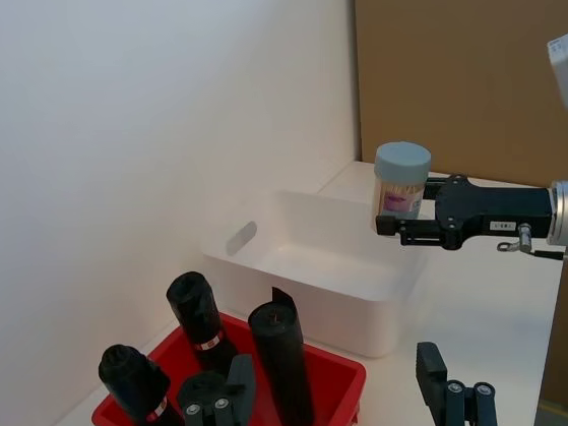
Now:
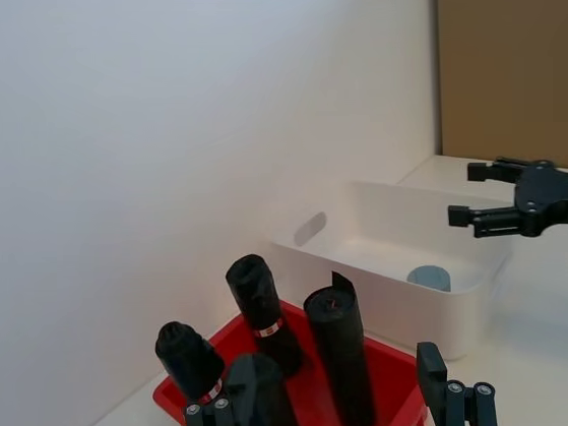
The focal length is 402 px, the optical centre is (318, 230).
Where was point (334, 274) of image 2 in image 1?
[274, 289]
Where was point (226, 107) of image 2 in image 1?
[156, 121]
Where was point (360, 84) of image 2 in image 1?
[286, 97]
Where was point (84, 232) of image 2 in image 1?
[6, 255]
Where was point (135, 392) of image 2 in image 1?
[62, 419]
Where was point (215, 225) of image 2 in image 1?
[147, 239]
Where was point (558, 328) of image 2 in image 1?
[464, 322]
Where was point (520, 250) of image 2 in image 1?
[436, 256]
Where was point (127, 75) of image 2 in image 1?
[51, 90]
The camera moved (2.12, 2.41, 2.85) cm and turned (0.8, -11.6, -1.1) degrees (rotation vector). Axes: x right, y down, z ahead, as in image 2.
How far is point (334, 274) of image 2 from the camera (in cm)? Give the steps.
In image 1: (274, 289)
Lens distortion: small
With the camera's turn undone = (274, 289) rotated by (-0.8, 11.6, 1.1) degrees = (354, 295)
Parallax in y = 295 − 274 = 21 px
Pixels from centre = 295 − 230 = 65 px
Depth = (focal length × move down − pixels from centre × move ahead) / parallax = (402 × 2.41 − 65 × 2.85) / 21 = (968.82 − 185.25) / 21 = 783.57 / 21 = 37.3 cm
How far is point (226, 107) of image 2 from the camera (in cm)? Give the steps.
In image 1: (156, 121)
Lens distortion: small
With the camera's turn undone = (156, 121) rotated by (-0.8, 11.6, 1.1) degrees = (247, 131)
Parallax in y = 131 − 107 = 24 px
Pixels from centre = 131 − 230 = -99 px
Depth = (focal length × move down − pixels from centre × move ahead) / parallax = (402 × 2.41 − (-99) × 2.85) / 24 = (968.82 − (-282.15)) / 24 = 1250.97 / 24 = 52.1 cm
